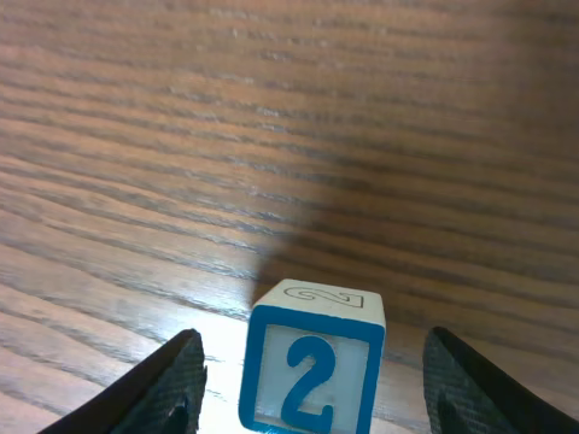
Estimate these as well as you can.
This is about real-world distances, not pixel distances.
- measured distance point 113,132 to point 413,124: 92 millimetres.
- line length point 72,44 to point 309,66: 78 millimetres.
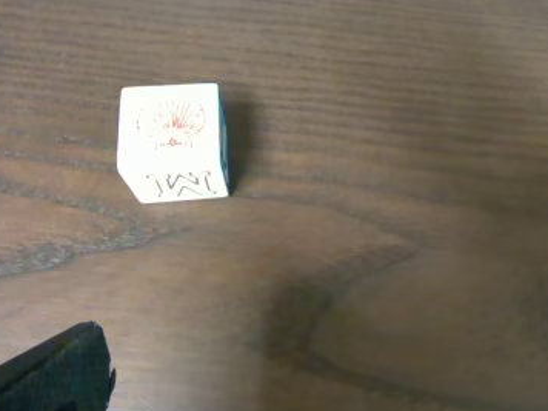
- measured distance point 3,394 to point 60,339: 15 millimetres.
- line length point 5,296 to point 80,40: 100 millimetres.
